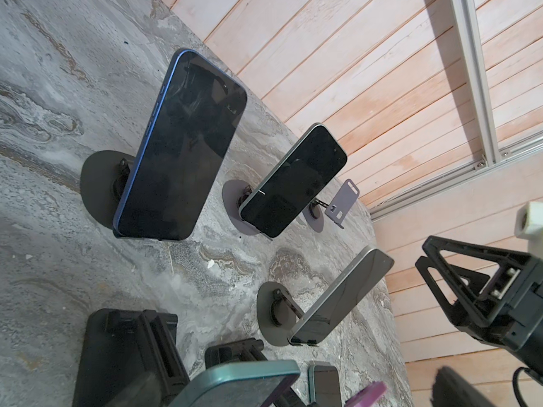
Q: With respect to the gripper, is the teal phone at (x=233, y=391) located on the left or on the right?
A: Left
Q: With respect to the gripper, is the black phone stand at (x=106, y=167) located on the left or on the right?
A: Left
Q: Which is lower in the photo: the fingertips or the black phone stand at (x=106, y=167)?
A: The fingertips
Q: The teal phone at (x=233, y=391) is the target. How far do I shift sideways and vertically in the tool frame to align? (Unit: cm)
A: 3.0 centimeters left / 3.6 centimeters down
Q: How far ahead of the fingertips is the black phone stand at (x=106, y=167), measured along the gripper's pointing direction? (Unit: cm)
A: 19.2 centimeters
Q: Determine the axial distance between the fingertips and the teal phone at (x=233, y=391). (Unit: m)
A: 0.021 meters
